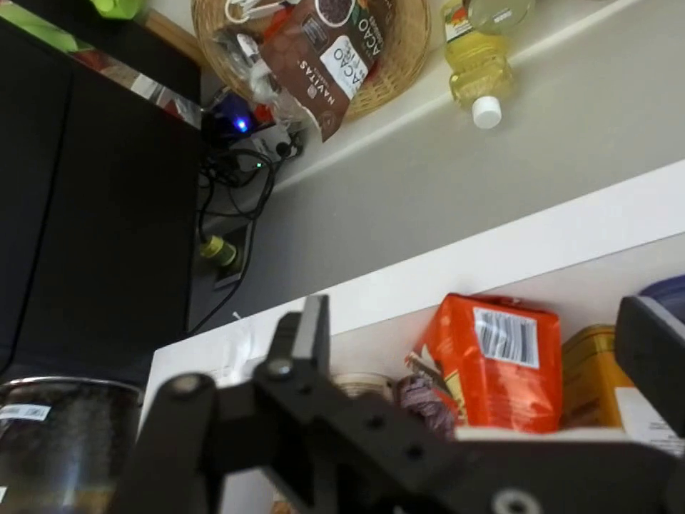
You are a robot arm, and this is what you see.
Q: distance camera the spot at pixel (335, 58)
A: The depth is 61.5 cm.
Q: Tell me which of the spot at pixel (342, 285) and the spot at pixel (566, 235) sits nearer to the lens.
A: The spot at pixel (566, 235) is nearer.
Q: How far away does the spot at pixel (589, 407) sit from the point where this was shot?
A: Maybe 32.9 cm.
Q: depth of the spot at pixel (629, 52)
A: Maybe 55.5 cm.
